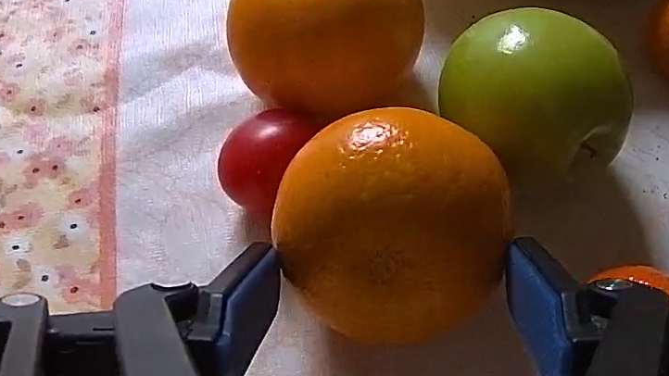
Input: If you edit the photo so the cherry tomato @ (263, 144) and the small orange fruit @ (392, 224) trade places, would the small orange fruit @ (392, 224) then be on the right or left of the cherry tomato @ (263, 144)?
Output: left
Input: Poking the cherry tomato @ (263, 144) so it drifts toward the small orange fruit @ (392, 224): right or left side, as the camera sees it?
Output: left
